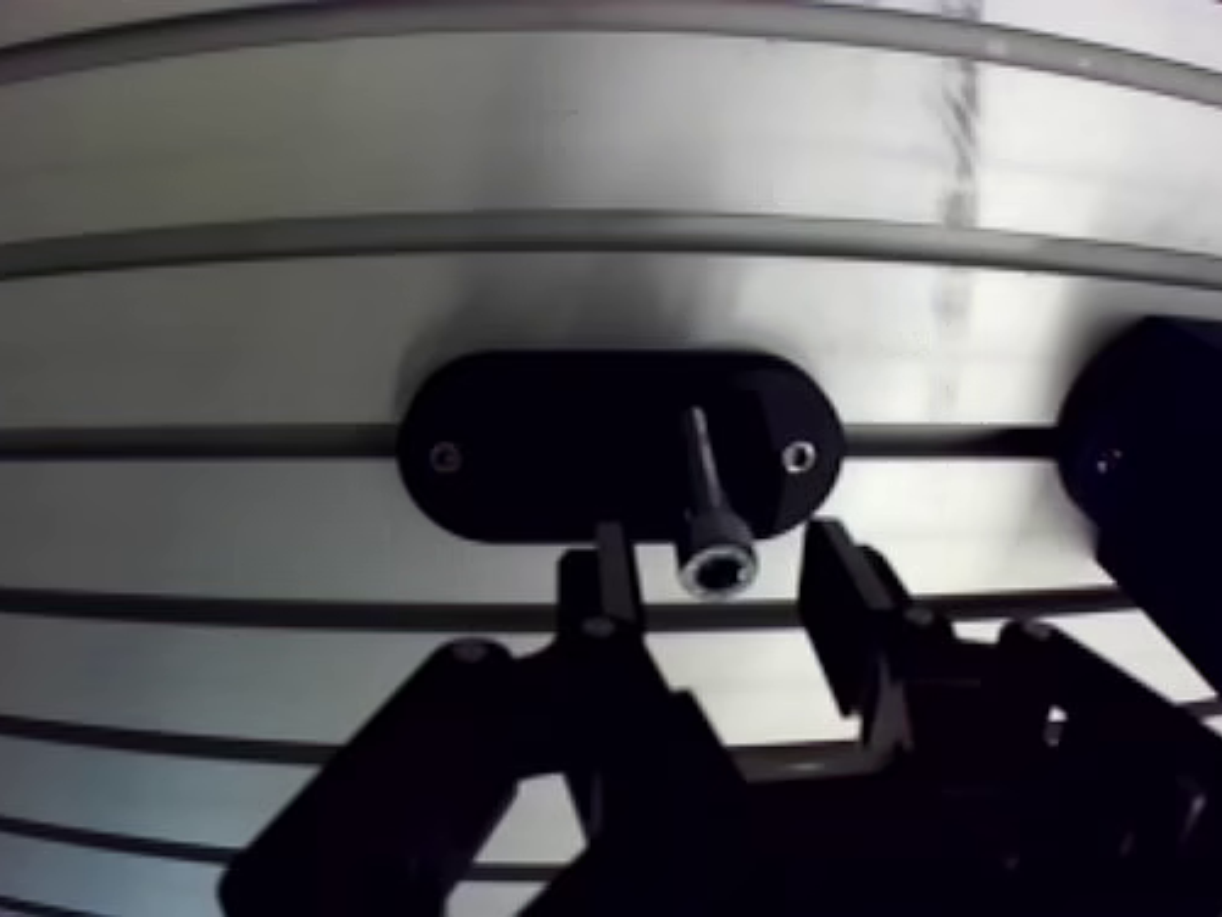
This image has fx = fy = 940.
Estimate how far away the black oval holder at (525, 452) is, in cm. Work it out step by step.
Real size ≈ 10.6 cm
Edges: (396, 446), (847, 446)
Size in pixels = 847 − 396 = 451 px
Distance from the camera = focal length × real size / size in pixels = 940 × 10.6 / 451 = 22.1 cm
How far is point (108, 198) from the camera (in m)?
0.198
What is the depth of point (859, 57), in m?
0.186
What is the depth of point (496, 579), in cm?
23.8
